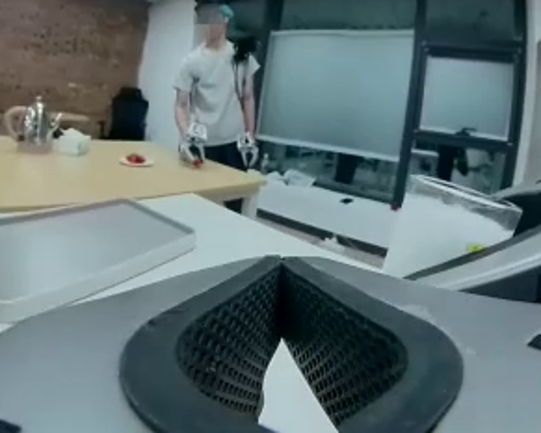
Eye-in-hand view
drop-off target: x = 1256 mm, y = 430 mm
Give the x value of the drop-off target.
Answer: The x value of the drop-off target is 1256 mm.
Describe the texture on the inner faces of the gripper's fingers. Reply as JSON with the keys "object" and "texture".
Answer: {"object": "gripper fingers", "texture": "grid of small raised bumps or holes"}
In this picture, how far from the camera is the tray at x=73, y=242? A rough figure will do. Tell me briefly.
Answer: Approximately 0.5 m.
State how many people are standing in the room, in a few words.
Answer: One person
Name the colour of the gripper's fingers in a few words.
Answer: Black
